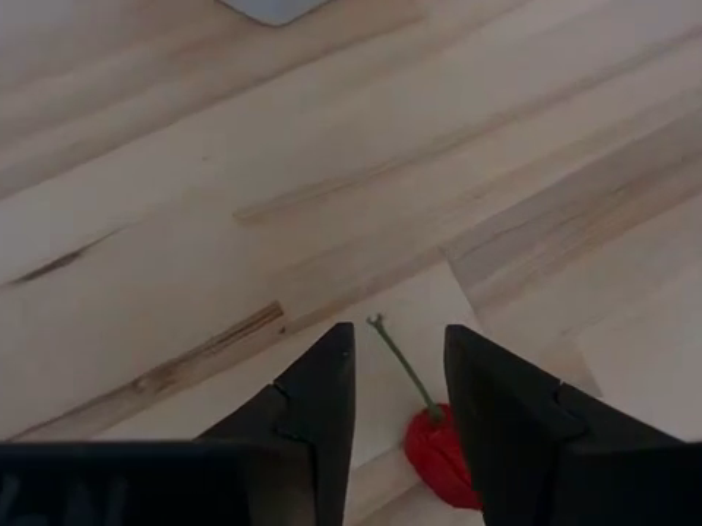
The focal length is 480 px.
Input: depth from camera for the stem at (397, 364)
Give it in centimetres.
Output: 14.1 centimetres.
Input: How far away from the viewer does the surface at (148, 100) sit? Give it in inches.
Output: 5.4 inches.
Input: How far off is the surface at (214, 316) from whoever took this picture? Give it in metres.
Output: 0.135 metres.
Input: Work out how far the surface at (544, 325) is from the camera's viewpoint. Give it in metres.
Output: 0.148 metres.
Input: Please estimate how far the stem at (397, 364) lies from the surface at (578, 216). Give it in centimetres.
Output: 7.6 centimetres.
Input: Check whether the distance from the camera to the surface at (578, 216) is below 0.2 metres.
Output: Yep.
